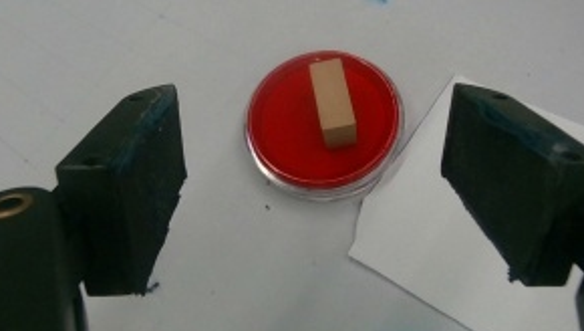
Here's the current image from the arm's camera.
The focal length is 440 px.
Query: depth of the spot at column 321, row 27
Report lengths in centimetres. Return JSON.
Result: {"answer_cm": 25.3}
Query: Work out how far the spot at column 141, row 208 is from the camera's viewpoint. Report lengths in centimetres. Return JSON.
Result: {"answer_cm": 8.5}
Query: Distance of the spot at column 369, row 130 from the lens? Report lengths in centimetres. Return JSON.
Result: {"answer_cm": 21.0}
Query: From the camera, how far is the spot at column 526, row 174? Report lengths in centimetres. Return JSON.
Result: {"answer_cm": 8.2}
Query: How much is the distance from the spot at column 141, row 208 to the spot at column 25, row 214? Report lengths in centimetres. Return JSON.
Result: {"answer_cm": 2.0}
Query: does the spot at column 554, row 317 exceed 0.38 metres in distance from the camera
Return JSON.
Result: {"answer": false}
